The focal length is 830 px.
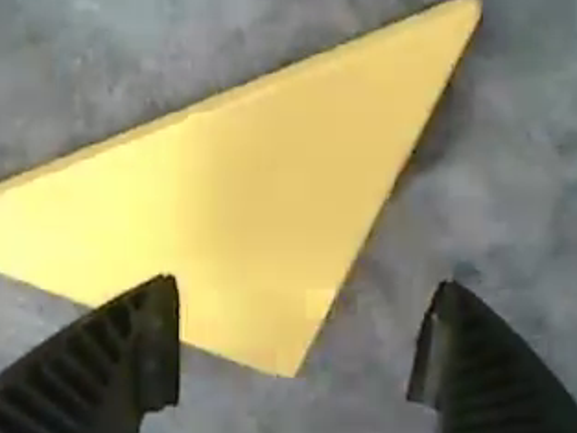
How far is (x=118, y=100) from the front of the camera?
133mm

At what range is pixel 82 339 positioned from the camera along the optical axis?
108 millimetres

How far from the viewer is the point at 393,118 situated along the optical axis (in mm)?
128

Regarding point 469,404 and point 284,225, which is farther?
point 284,225

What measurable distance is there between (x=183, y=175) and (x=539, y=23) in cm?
6.0

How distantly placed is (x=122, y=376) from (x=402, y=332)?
64 mm

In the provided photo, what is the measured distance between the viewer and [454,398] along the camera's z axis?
4.13 inches

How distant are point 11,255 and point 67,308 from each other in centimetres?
1.6

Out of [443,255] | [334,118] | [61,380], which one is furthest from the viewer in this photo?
[443,255]

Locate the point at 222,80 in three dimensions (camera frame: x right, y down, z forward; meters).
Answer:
(-0.011, -0.022, 0.133)

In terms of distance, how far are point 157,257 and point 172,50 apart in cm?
3.3

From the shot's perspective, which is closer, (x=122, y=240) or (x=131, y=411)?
(x=131, y=411)

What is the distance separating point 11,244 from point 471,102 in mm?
78

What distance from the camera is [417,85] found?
5.00 inches

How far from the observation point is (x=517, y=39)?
0.439 feet

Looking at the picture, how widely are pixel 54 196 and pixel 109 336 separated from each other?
32mm

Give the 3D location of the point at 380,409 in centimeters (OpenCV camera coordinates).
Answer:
(1.7, 3.6, 16.2)

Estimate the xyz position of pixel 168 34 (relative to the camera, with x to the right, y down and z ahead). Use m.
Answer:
(-0.019, -0.029, 0.129)

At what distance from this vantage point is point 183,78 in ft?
0.43

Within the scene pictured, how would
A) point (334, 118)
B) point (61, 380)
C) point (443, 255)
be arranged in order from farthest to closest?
1. point (443, 255)
2. point (334, 118)
3. point (61, 380)

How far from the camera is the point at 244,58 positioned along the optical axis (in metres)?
0.13

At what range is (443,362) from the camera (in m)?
0.12

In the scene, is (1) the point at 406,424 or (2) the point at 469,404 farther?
(1) the point at 406,424
